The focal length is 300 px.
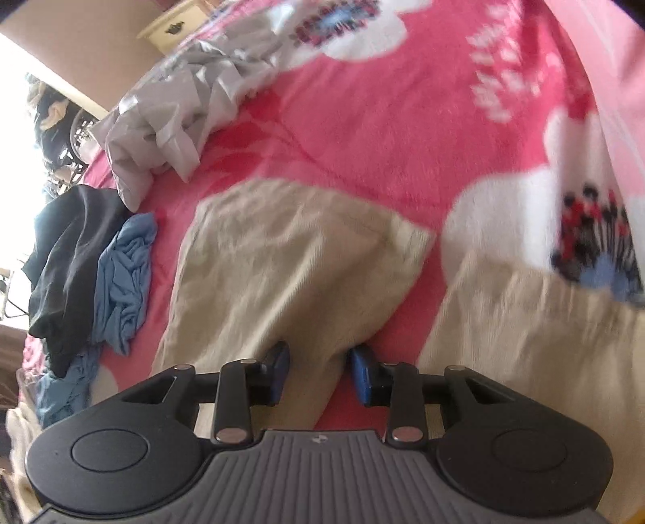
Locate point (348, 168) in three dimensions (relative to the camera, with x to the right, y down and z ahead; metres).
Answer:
(0.017, -0.062, 0.173)

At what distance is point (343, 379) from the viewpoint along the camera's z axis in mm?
124

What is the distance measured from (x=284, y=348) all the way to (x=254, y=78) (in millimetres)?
263

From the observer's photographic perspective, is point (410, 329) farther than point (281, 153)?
No

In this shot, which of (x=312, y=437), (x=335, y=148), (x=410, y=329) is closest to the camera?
(x=312, y=437)

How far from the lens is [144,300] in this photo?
22.7 centimetres

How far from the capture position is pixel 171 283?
215 mm

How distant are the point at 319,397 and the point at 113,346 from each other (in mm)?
212

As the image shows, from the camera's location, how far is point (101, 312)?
225 millimetres

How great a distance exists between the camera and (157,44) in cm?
85.9

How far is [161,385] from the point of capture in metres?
0.07

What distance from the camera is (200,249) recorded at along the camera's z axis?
15.2 centimetres

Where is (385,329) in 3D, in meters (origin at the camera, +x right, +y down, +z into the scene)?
(0.028, 0.025, 0.125)

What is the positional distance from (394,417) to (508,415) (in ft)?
0.09

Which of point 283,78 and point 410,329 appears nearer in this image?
point 410,329

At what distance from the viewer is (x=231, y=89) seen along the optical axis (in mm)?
246

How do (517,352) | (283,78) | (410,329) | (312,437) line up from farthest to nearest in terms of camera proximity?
1. (283,78)
2. (410,329)
3. (517,352)
4. (312,437)

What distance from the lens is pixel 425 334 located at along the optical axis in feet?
0.43

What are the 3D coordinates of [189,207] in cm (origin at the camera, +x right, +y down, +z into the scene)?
(-11.2, -5.4, 23.6)

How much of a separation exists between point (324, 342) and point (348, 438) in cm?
6.6

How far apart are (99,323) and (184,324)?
15.7 centimetres

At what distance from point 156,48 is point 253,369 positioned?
4.879ft

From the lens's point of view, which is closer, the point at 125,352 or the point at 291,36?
the point at 125,352
